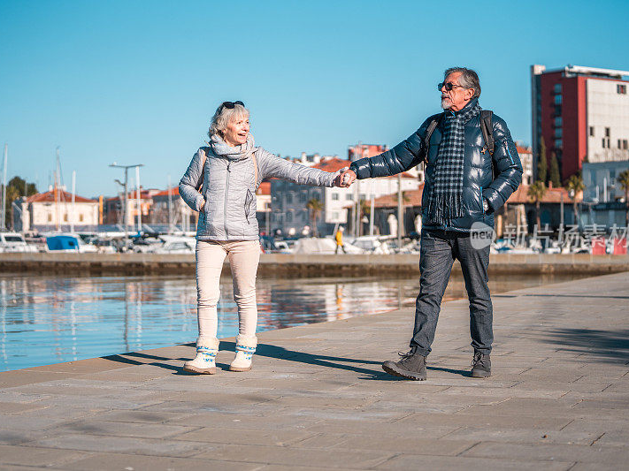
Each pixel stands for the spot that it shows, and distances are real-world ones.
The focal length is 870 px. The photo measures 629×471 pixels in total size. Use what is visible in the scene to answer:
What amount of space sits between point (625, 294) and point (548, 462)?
11.4 metres

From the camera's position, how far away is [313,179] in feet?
19.6

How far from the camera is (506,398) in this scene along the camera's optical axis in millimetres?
4803

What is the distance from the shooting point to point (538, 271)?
39.7 meters

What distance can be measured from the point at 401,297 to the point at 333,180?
17.3 metres

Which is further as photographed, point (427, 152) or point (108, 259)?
point (108, 259)

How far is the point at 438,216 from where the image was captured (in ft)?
18.1

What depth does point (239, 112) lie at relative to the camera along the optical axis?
5.92m

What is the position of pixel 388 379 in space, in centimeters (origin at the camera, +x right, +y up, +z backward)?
(48, -93, -560)

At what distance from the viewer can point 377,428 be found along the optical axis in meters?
4.02

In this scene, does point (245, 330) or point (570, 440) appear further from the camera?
point (245, 330)

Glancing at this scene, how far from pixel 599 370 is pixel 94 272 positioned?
139 ft

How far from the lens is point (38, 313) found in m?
17.2

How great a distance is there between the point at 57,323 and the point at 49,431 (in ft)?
36.1

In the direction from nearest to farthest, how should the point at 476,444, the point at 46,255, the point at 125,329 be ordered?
the point at 476,444 → the point at 125,329 → the point at 46,255

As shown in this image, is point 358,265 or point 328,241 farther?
point 328,241

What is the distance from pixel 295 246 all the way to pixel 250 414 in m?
51.6

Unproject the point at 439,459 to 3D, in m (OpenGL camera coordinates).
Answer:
(0.48, -0.87, -3.37)

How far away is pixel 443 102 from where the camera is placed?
5686mm

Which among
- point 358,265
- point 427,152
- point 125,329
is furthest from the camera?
point 358,265

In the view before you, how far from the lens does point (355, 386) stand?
530 cm

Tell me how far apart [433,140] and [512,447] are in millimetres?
2570

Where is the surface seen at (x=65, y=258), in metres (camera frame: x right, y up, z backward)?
(-14.28, -1.32, -49.71)
